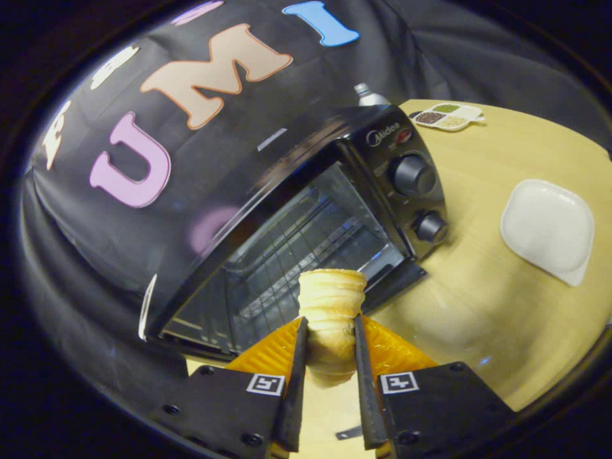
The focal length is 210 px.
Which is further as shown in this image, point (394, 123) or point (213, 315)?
point (213, 315)

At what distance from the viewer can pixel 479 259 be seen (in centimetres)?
18.3

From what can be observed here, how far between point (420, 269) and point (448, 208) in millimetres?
124

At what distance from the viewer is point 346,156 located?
13.6cm

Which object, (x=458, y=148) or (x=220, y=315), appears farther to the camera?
(x=458, y=148)

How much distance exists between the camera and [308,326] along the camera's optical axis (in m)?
0.120

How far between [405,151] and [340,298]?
0.133m

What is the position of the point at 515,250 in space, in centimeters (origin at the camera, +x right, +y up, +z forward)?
(23.2, -2.3, 14.9)

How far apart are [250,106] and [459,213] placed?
0.575 m

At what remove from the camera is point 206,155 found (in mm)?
525

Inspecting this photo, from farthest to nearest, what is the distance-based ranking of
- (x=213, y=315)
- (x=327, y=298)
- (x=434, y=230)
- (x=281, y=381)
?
(x=213, y=315) → (x=434, y=230) → (x=327, y=298) → (x=281, y=381)

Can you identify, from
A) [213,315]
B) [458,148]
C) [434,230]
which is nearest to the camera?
[434,230]

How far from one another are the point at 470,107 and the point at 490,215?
0.379 m

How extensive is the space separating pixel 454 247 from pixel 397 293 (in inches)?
3.86

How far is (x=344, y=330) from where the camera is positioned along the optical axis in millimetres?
114

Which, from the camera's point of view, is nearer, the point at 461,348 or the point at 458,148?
the point at 461,348

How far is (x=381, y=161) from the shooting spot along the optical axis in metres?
0.140

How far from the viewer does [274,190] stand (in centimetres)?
13.4

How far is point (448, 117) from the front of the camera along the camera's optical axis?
1.128ft

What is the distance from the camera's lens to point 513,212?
0.564ft

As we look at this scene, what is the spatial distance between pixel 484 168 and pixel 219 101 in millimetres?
636

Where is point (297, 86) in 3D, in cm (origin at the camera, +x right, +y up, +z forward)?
(-4.2, 47.2, 48.0)

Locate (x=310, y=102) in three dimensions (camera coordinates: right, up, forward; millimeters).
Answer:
(-1, 430, 521)
